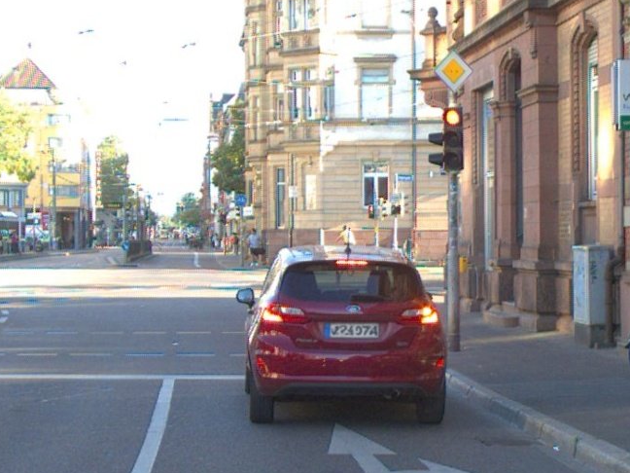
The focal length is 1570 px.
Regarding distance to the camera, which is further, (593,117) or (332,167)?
(332,167)

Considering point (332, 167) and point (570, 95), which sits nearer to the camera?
point (570, 95)

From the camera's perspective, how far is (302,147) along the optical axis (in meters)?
71.8

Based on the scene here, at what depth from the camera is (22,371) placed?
18097mm

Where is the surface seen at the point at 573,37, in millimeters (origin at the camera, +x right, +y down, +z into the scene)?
(3754, -2750, 22652)

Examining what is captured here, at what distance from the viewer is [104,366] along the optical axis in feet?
61.4

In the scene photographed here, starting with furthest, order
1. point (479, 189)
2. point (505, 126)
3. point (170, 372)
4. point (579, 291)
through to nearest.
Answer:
point (479, 189)
point (505, 126)
point (579, 291)
point (170, 372)

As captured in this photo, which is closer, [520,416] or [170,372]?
[520,416]

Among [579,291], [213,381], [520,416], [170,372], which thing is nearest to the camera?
[520,416]

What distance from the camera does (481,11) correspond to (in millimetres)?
28085

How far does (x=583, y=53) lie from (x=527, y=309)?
4117mm

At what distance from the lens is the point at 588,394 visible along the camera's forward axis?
47.9 feet

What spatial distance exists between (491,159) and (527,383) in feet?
43.3

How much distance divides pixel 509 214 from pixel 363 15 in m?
46.5

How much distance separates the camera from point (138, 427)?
1300cm

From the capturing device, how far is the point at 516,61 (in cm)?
2589

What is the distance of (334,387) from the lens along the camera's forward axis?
13.0m

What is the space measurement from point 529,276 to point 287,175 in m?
54.3

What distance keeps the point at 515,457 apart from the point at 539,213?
12.6 metres

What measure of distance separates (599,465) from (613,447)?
184mm

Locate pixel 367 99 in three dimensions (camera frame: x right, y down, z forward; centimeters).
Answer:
(239, -599, 7222)

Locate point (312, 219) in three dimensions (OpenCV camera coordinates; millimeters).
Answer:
(-79, -737, 72051)

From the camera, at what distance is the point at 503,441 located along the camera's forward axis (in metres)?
12.4
